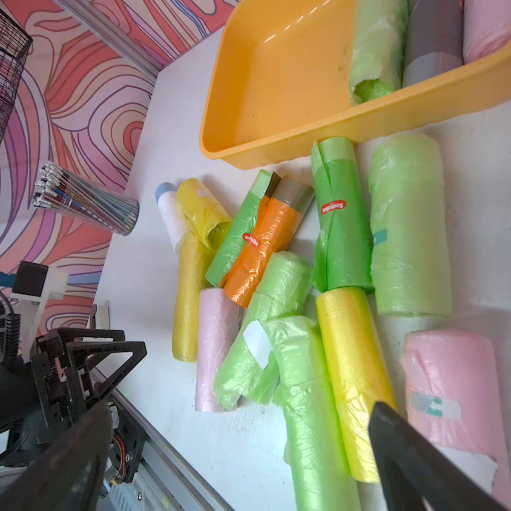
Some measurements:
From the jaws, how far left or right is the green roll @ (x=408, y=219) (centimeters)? The left/right displacement of the green roll @ (x=408, y=219) relative to the tool tip is 12.9 cm to the right.
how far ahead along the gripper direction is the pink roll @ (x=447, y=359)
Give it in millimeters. Looking down the gripper's axis, the fingertips are behind the pink roll @ (x=447, y=359) by 77 mm.
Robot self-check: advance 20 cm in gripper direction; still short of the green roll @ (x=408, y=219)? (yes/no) no
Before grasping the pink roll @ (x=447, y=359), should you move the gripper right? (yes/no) yes
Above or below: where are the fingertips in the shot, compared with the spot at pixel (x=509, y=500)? The fingertips appear above the spot at pixel (x=509, y=500) in the shot.
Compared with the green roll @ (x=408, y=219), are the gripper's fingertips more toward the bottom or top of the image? The gripper's fingertips are nearer the bottom of the image than the green roll @ (x=408, y=219).
